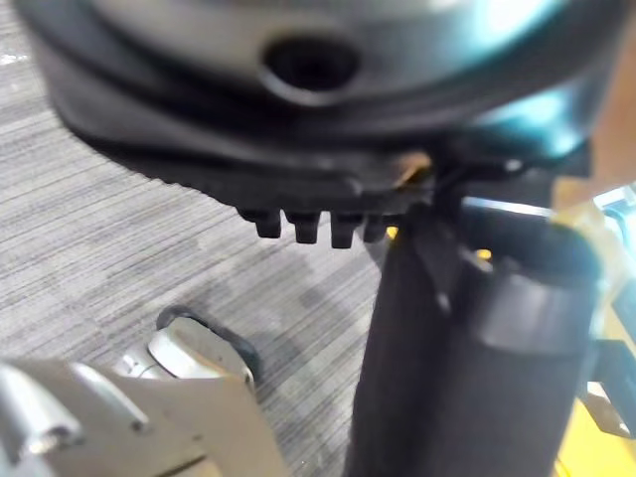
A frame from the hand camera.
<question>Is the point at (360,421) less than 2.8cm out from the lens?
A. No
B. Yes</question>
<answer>A</answer>
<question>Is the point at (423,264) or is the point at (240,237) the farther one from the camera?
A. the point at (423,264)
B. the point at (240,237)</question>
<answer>B</answer>
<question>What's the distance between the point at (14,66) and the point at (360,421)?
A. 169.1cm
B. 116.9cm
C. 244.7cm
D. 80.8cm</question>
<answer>D</answer>
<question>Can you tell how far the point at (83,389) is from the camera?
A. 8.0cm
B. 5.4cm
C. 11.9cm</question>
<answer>C</answer>
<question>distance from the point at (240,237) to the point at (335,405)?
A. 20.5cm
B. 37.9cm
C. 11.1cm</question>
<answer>B</answer>
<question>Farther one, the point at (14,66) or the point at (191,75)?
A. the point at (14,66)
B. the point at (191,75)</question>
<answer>A</answer>
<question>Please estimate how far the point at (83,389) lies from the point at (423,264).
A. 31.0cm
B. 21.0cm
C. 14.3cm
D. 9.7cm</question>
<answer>C</answer>
